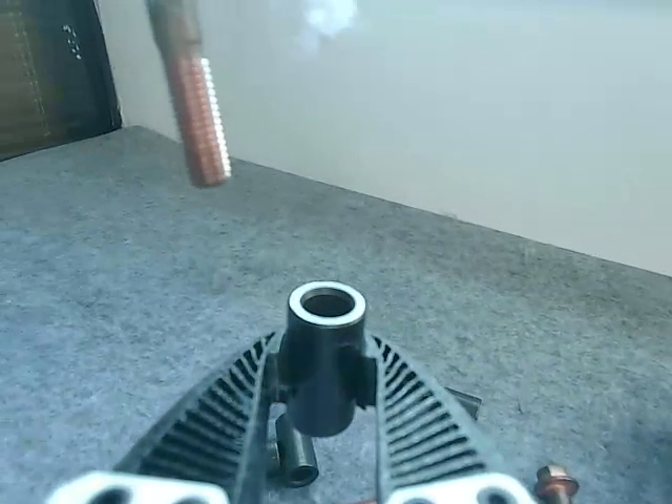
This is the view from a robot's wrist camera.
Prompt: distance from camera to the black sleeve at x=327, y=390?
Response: Around 0.112 meters.

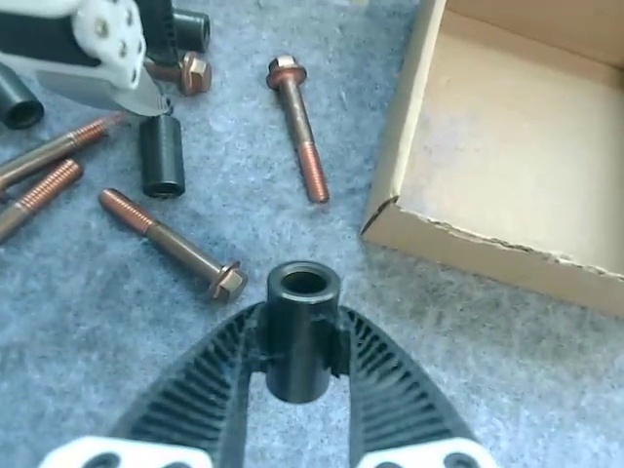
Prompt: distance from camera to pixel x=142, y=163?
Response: Around 0.195 meters.

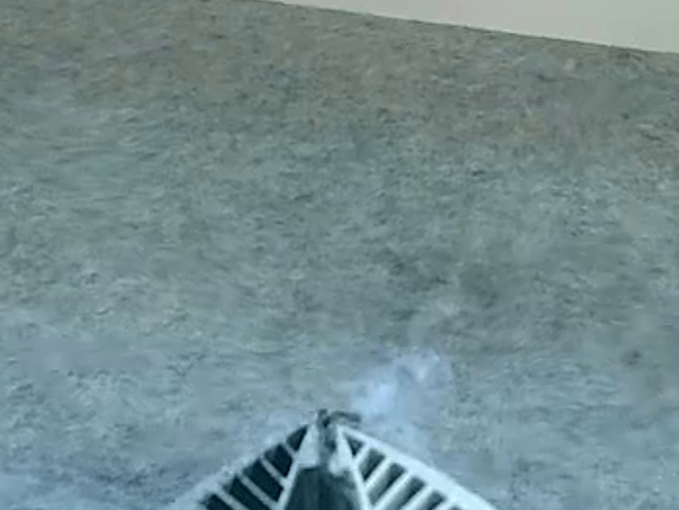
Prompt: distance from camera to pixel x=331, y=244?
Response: Around 0.322 meters.

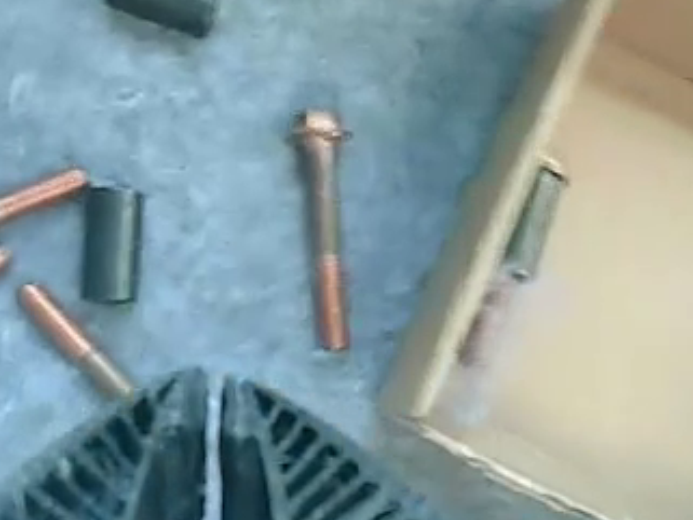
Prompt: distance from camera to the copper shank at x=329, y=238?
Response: Around 0.306 meters.

